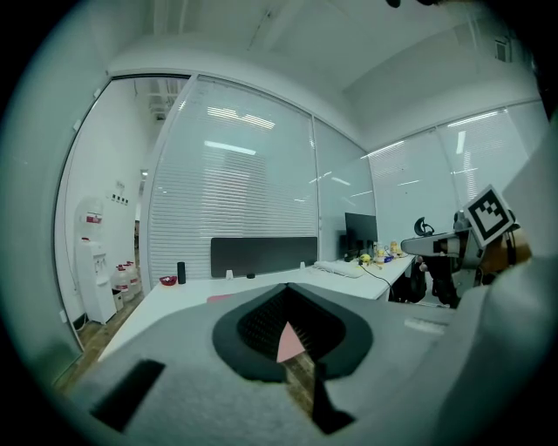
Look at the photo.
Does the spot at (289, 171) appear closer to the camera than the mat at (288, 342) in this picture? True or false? False.
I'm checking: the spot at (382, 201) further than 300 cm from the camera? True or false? False.
